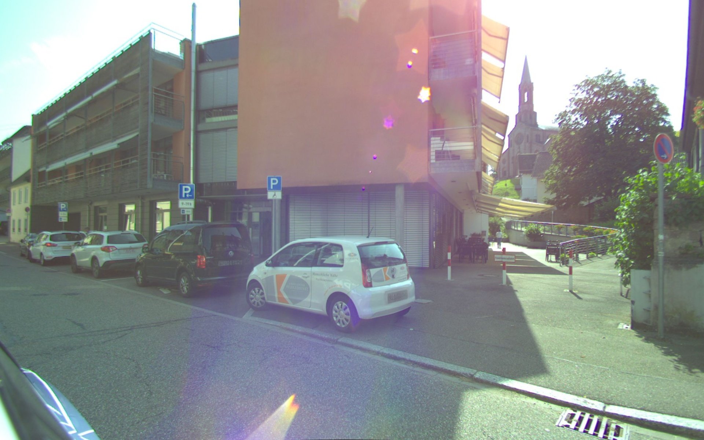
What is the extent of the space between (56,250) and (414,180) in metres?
16.3

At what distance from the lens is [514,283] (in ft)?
34.0

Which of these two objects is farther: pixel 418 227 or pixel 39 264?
pixel 39 264

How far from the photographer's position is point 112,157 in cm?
2345

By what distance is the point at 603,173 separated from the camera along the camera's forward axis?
36734 mm

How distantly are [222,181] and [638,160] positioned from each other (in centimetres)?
3725

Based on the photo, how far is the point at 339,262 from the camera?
6.81m

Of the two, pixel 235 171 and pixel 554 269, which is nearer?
pixel 554 269

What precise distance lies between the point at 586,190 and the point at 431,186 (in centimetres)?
3180

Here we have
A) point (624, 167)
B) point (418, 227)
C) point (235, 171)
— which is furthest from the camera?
point (624, 167)

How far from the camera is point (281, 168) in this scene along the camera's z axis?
13463mm

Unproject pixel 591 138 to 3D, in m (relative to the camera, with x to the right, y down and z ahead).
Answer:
(26.26, -8.41, 39.28)

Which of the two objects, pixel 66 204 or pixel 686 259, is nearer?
pixel 686 259

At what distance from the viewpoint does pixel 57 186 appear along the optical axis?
83.6ft

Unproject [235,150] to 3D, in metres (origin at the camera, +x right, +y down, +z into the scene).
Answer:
(-5.24, -3.12, 17.33)

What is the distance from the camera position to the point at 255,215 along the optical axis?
21263 mm

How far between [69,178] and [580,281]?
34336mm

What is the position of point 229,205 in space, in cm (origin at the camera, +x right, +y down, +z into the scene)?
(-635, -73, 1987)

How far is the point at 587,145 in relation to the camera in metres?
37.1

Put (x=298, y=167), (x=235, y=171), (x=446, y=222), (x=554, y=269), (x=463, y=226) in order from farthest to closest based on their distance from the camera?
(x=463, y=226), (x=446, y=222), (x=235, y=171), (x=554, y=269), (x=298, y=167)

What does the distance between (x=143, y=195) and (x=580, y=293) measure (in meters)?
20.4

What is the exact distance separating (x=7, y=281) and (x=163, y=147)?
12.1m

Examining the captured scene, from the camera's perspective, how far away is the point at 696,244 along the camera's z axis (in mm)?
5411
